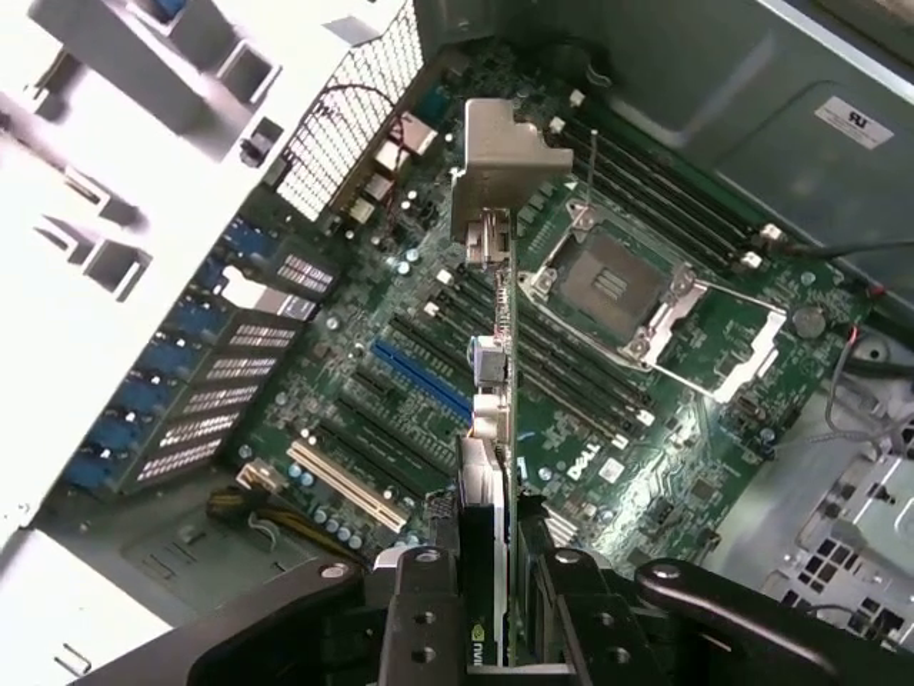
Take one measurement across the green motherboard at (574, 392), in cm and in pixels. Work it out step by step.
Actual size ≈ 29.7 cm
Edge pixels: (336, 234), (734, 499)
Size in the image = sqrt((734 - 336)^2 + (499 - 234)^2) = 478 px
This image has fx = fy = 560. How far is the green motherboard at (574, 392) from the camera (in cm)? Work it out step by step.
Distance = focal length * actual size / size in the image = 560 * 29.7 / 478 = 34.8 cm
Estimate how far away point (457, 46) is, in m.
0.332
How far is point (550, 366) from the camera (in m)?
0.351
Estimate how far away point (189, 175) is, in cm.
38.0
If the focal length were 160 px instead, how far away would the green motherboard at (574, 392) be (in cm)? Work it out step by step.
Distance = focal length * actual size / size in the image = 160 * 29.7 / 478 = 9.9 cm
